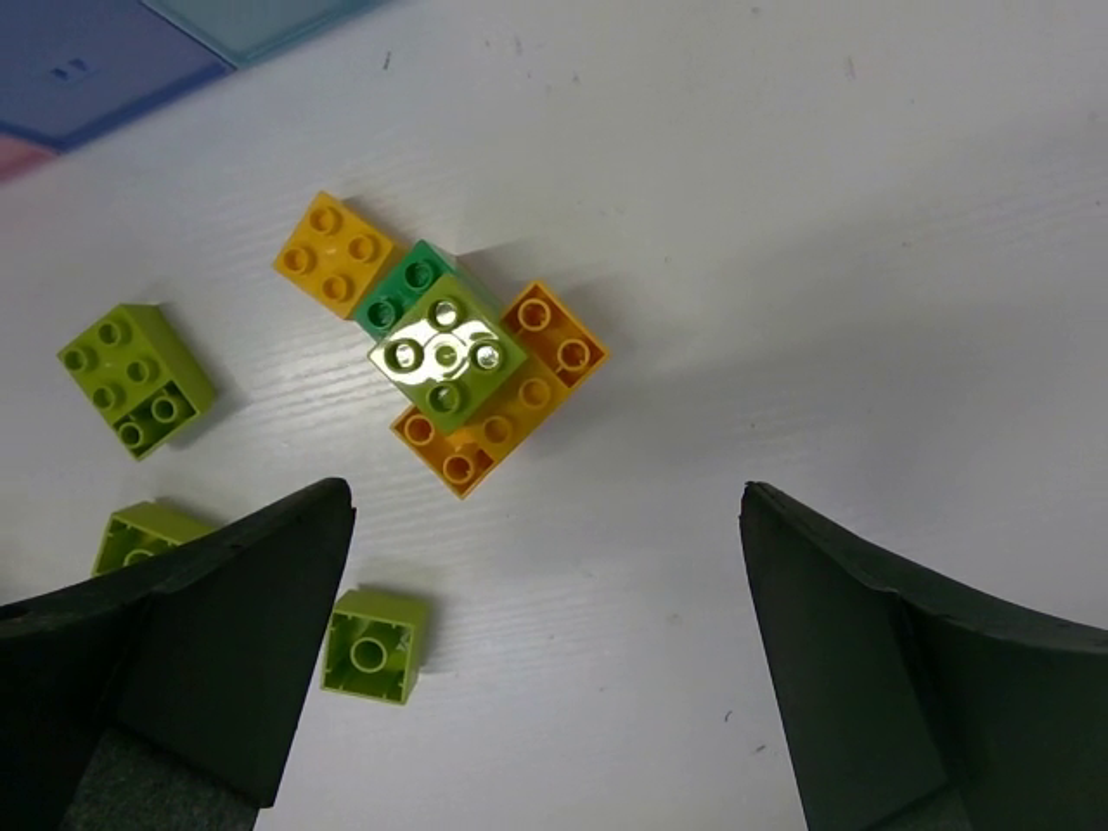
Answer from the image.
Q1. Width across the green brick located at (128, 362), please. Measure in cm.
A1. About 3.6 cm across.

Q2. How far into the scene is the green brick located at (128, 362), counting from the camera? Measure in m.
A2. Maybe 0.234 m.

